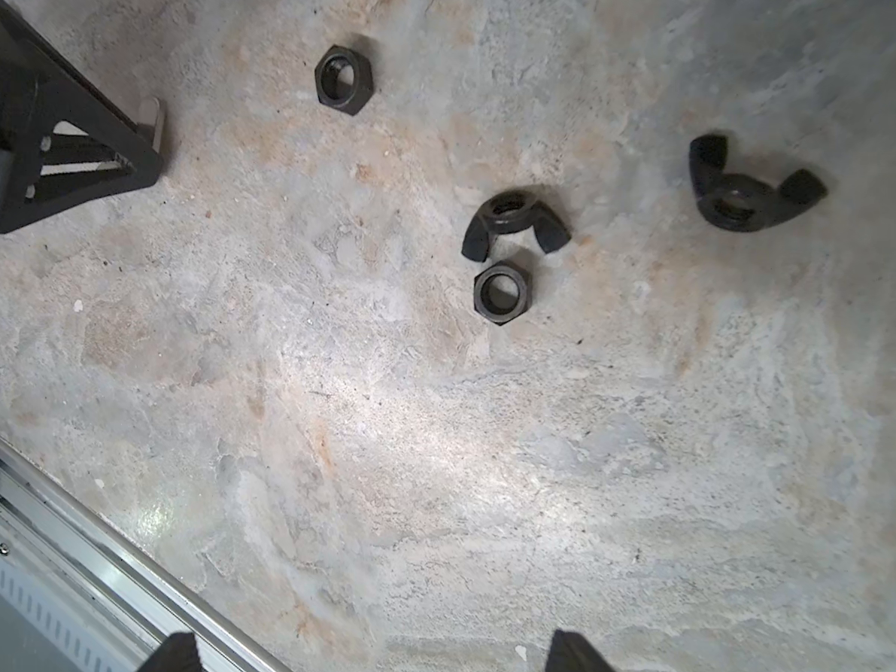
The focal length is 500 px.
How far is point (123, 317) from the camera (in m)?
0.296
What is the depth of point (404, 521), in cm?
24.4
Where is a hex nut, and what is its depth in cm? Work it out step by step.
Pixel: (343, 95)
Edge pixels: (315, 68), (373, 91)
Apparent size = √((373 - 315)² + (91 - 68)²) = 62 px
True size ≈ 2.6 cm
Depth = focal length × true size / apparent size = 500 × 2.6 / 62 = 21.0 cm
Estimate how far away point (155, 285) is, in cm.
28.0
